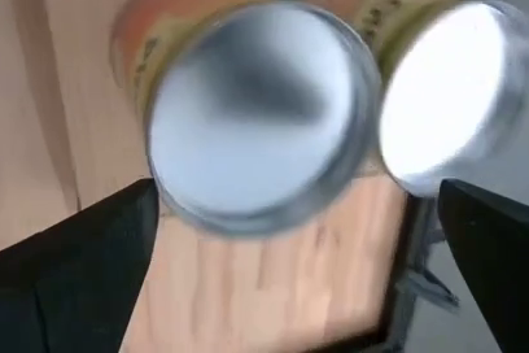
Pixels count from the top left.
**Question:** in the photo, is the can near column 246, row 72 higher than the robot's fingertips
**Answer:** Yes.

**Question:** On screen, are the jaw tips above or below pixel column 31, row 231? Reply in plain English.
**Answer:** In the image, the jaw tips are above pixel column 31, row 231.

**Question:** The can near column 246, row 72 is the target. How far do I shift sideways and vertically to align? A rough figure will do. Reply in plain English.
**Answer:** To aim the arm at the can near column 246, row 72, jog it 2 cm left and 3 cm up.

